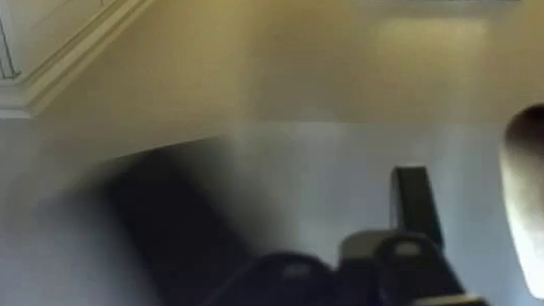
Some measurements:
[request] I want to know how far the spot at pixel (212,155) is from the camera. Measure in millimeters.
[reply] approximately 1492 mm
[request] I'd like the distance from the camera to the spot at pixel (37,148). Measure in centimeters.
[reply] approximately 156.1 cm
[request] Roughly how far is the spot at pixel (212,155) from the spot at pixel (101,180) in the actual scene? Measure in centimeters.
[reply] approximately 21.0 cm
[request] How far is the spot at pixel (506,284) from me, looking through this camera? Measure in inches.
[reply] approximately 42.2 in
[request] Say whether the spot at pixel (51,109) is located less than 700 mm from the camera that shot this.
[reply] no
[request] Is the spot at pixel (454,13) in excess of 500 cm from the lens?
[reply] no
